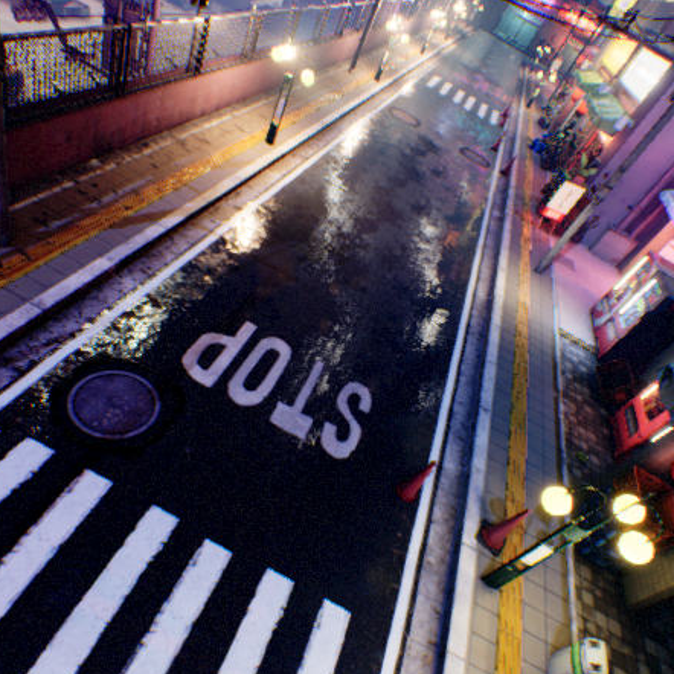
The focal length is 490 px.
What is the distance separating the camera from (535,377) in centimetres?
982

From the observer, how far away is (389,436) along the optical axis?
7445 mm

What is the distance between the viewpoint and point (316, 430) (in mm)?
6984

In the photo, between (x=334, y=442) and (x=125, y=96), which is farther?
(x=125, y=96)

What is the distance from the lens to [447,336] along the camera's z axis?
10.0m

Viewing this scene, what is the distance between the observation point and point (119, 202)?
28.0 feet

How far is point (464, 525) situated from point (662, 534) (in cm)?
256

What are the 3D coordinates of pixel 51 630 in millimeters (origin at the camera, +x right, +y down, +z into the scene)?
(-2532, 2607, 4290)

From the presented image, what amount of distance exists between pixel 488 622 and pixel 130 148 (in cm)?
1008

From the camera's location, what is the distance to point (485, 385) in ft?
29.4

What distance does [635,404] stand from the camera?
359 inches

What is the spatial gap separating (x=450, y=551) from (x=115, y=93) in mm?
9089

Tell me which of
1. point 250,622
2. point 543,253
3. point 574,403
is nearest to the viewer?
point 250,622

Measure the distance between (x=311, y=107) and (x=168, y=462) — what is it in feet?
43.0

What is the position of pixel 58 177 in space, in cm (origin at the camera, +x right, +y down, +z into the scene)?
(-464, -264, 830)

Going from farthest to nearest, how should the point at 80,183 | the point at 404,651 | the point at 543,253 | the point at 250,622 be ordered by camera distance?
the point at 543,253 → the point at 80,183 → the point at 404,651 → the point at 250,622

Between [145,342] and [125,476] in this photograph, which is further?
[145,342]

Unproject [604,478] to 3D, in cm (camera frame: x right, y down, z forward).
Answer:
(419, 222, 751)

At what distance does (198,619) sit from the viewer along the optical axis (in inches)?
188

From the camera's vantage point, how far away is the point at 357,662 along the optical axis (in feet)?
16.6

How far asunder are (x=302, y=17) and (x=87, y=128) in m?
43.2

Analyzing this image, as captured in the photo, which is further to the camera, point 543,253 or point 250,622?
point 543,253

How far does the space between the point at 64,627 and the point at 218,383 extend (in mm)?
3310
